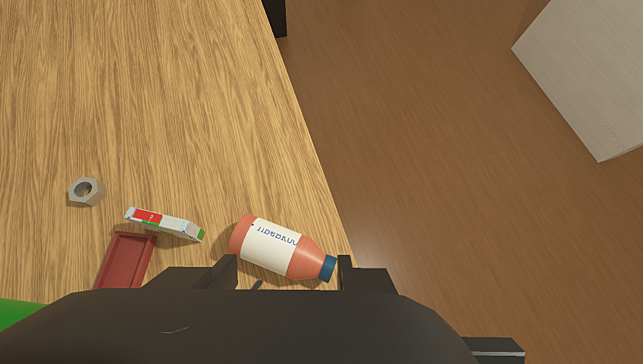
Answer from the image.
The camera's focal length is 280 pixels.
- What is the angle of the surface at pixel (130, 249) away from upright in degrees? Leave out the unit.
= 90
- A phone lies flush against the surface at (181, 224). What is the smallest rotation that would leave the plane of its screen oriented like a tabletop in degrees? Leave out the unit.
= 0
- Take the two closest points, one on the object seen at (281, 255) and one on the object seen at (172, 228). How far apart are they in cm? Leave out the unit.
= 4.5
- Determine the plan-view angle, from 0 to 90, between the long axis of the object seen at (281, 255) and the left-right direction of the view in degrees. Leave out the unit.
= 21
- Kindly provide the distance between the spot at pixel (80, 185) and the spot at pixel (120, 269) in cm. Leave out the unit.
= 12.3
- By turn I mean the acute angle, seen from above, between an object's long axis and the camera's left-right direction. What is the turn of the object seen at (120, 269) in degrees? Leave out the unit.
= 84
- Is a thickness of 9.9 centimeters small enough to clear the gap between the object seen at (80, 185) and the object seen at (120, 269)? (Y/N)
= N
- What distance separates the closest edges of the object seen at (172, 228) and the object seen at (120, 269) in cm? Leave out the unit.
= 0.6
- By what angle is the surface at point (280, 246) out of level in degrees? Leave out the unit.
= 1
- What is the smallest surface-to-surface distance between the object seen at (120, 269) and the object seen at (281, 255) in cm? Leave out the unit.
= 9.8
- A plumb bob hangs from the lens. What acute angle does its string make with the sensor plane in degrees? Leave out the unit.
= 67
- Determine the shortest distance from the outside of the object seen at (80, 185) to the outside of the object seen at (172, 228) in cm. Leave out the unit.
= 7.1
